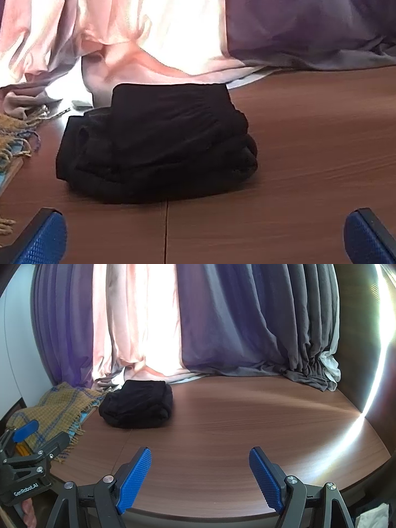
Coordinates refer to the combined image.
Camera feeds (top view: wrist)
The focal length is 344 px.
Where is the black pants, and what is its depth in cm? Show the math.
Position in the image: (157, 149)
Edge pixels: (60, 143), (255, 143)
Size in pixels = 255 − 60 = 195 px
Real size ≈ 26.2 cm
Depth = focal length × real size ÷ size in pixels = 344 × 26.2 ÷ 195 = 46.2 cm
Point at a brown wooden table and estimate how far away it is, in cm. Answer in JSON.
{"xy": [346, 159], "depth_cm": 46.7}
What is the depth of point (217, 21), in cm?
70.1
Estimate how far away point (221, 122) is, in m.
0.43
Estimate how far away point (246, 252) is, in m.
0.33
